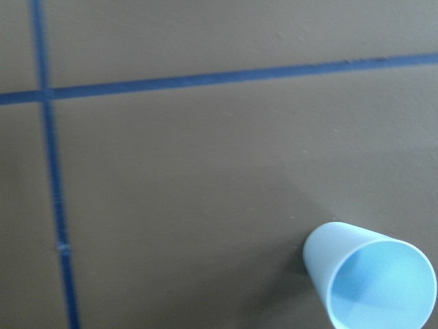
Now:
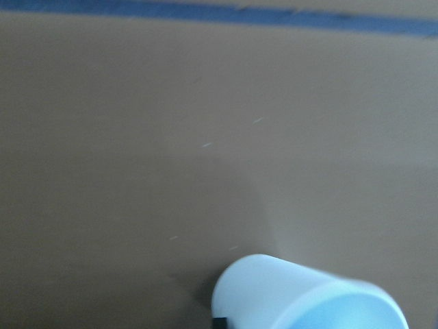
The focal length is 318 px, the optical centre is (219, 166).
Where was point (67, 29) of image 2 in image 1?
[208, 95]
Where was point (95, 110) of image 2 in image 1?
[231, 143]
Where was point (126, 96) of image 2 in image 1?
[249, 131]
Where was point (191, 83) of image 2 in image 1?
[289, 116]
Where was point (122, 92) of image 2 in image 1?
[247, 128]
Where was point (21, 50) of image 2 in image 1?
[181, 112]
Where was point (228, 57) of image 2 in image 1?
[310, 95]
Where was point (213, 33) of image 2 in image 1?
[299, 82]
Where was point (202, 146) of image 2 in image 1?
[302, 155]
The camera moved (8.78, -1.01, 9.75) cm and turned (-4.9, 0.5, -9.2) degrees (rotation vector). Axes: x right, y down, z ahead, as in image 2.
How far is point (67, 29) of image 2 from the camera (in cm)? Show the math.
In image 1: (208, 95)
Lens distortion: small
With the camera's turn undone = (208, 95) rotated by (4.9, -0.5, 9.2) degrees = (219, 65)
Parallax in x = 219 - 67 = 152 px
Pixels from centre = 219 - 219 = 0 px
Depth = (focal length * move right - pixels from centre * move ahead) / parallax = (318 * 8.78 - 0 * 9.75) / 152 = (2792.04 - 0) / 152 = 2792.04 / 152 = 18.4 cm
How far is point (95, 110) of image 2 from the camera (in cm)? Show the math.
In image 1: (231, 143)
Lens distortion: small
With the camera's turn undone = (231, 143) rotated by (4.9, -0.5, 9.2) degrees = (234, 118)
Parallax in x = 234 - 95 = 139 px
Pixels from centre = 234 - 219 = 15 px
Depth = (focal length * move right - pixels from centre * move ahead) / parallax = (318 * 8.78 - 15 * 9.75) / 139 = (2792.04 - 146.25) / 139 = 2645.79 / 139 = 19.0 cm
